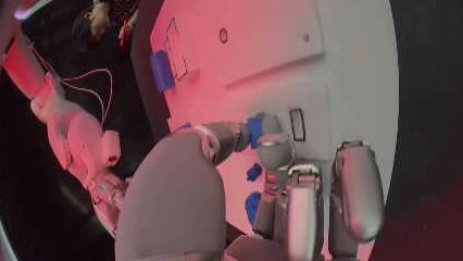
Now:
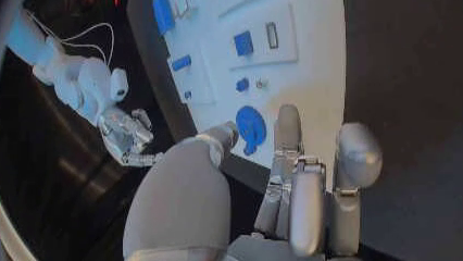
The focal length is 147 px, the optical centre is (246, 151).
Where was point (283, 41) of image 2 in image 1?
[313, 135]
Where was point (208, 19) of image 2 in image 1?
[211, 87]
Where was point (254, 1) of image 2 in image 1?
[273, 73]
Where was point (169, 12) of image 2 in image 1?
[168, 70]
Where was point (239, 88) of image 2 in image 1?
[250, 177]
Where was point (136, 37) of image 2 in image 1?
[139, 86]
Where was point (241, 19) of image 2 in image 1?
[255, 95]
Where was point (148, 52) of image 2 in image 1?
[149, 106]
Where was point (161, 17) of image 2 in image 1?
[159, 77]
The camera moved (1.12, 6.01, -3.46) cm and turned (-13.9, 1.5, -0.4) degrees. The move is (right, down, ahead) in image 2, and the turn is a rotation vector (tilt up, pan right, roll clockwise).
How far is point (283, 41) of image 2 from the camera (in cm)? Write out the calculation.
Match in image 1: (313, 135)
Lens distortion: too large to triangulate
Estimated depth ~ 14.3 cm
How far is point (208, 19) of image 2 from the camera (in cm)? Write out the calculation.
Match in image 1: (211, 87)
Lens distortion: too large to triangulate
Estimated depth ~ 19.2 cm
